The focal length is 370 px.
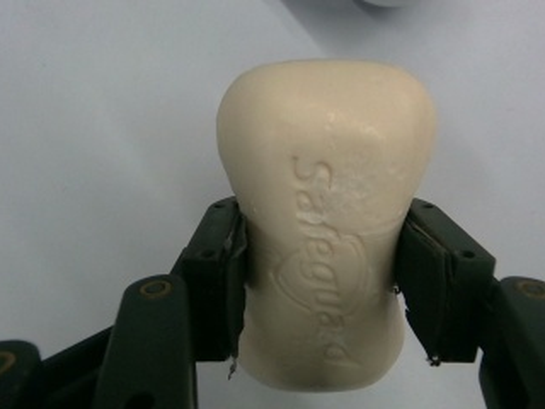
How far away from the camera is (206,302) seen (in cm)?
7.3

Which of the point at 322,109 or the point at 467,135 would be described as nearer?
the point at 322,109

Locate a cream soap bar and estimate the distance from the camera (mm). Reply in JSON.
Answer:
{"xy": [326, 205], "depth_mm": 79}

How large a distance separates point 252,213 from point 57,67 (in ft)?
0.526

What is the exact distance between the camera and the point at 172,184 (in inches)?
7.25

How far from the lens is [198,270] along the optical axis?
7.1cm

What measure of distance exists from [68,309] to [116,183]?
0.063 meters

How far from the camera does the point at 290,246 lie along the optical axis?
3.28 inches

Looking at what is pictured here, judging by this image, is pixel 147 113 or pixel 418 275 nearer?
pixel 418 275

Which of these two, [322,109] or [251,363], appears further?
[251,363]

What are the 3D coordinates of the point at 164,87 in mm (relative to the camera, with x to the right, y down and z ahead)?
(-54, -59, 188)

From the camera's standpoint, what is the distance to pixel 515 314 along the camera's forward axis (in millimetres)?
59

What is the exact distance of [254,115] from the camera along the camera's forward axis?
0.252 ft

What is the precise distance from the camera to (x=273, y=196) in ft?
0.263

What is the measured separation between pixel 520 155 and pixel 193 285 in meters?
0.197

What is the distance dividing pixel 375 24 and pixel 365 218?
157 mm

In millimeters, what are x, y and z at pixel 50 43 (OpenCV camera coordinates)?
(-111, -80, 188)

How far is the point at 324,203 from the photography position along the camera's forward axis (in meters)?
0.079
